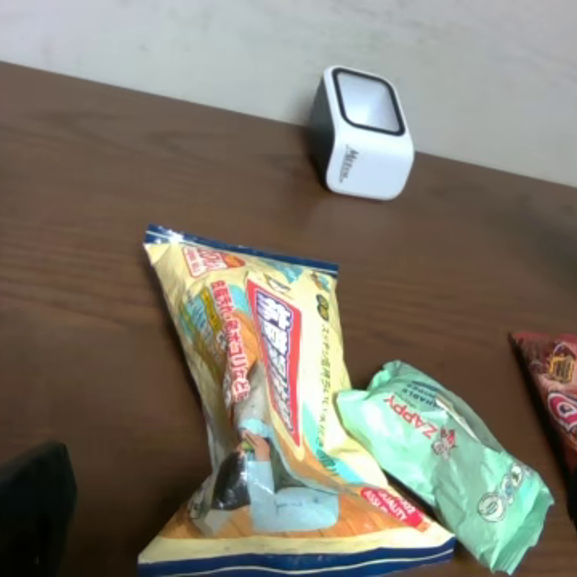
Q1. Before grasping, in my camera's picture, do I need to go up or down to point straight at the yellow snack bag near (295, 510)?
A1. Down

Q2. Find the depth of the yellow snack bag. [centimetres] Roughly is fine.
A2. 19 cm

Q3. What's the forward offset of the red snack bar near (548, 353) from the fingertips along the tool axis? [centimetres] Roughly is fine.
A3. 26 cm

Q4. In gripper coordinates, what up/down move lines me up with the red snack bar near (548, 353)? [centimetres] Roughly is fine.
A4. Down 14 cm

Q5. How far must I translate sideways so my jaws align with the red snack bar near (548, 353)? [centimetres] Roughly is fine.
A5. Right 17 cm

